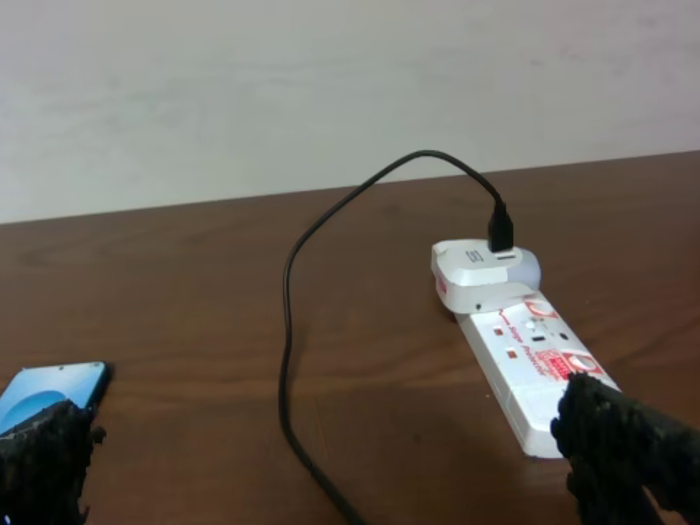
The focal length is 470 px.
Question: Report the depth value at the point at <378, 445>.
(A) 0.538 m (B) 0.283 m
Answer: (B)

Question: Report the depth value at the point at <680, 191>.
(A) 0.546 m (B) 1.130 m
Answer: (A)

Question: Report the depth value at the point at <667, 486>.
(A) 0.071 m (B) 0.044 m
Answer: (A)

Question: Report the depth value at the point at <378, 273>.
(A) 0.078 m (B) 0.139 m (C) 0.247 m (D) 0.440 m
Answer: (D)

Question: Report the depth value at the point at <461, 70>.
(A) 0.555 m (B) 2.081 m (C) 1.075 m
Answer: (A)

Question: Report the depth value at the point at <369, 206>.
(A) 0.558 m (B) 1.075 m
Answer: (A)

